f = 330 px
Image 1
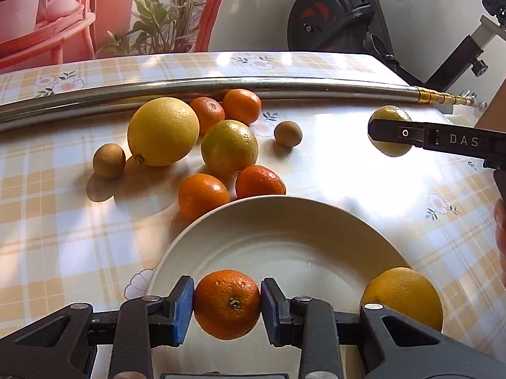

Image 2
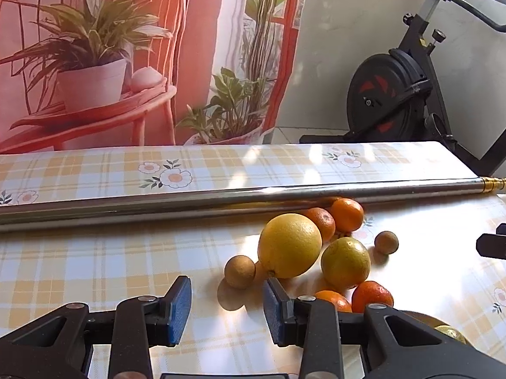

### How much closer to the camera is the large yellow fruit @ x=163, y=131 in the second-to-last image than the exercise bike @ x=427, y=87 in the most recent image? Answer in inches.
28.6

